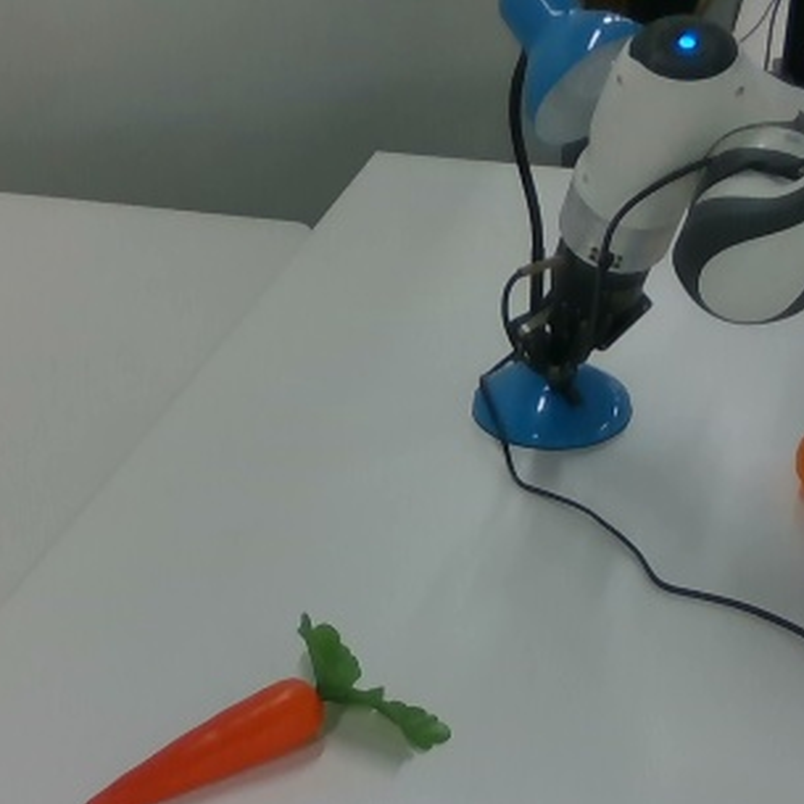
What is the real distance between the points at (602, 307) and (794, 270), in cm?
21.6
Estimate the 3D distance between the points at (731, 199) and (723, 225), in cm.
2.3
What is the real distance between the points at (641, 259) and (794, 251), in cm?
16.9
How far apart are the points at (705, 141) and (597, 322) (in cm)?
22.4
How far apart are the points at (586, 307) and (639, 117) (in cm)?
18.9
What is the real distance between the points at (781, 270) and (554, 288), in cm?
24.1
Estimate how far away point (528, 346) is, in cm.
127.8
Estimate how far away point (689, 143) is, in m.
1.093
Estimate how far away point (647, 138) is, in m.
1.090
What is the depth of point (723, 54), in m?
1.066
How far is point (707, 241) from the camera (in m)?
1.058
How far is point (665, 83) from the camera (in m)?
1.059
